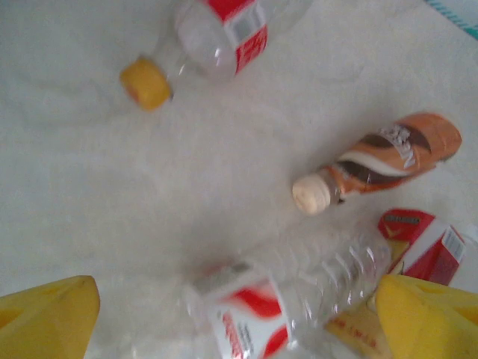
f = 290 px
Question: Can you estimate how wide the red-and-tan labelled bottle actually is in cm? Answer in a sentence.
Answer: Width-wise, the red-and-tan labelled bottle comes in at 4.9 cm.

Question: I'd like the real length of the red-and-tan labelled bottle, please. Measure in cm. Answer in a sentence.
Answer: From one end to the other, the red-and-tan labelled bottle is roughly 16.2 cm.

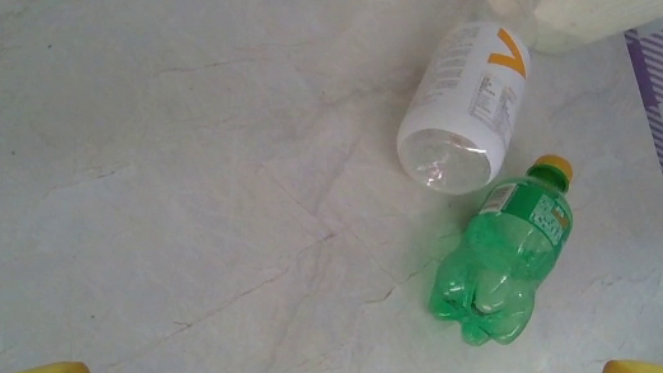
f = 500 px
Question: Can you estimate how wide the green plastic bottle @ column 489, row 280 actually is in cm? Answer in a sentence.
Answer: Width-wise, the green plastic bottle @ column 489, row 280 comes in at 5.7 cm.

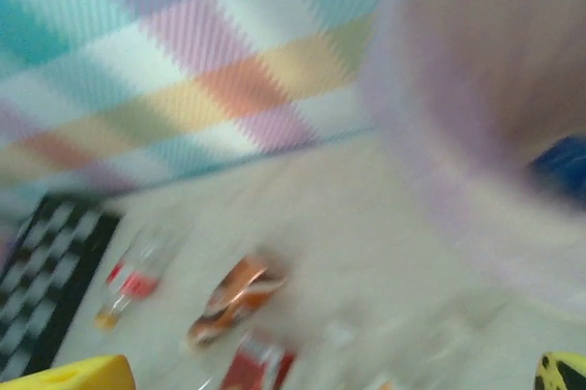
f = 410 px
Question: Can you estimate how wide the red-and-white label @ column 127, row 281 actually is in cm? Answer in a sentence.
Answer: Width-wise, the red-and-white label @ column 127, row 281 comes in at 3.6 cm.

